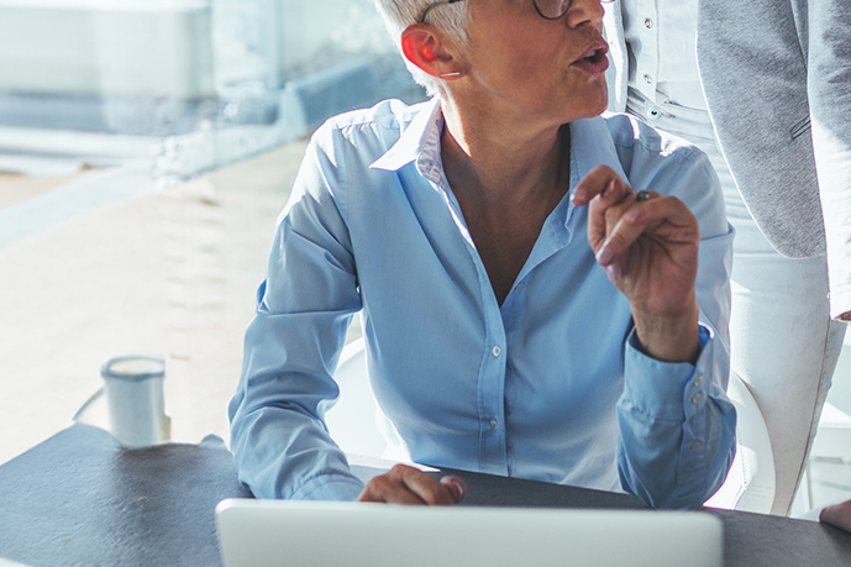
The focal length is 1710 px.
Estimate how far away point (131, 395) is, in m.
1.543
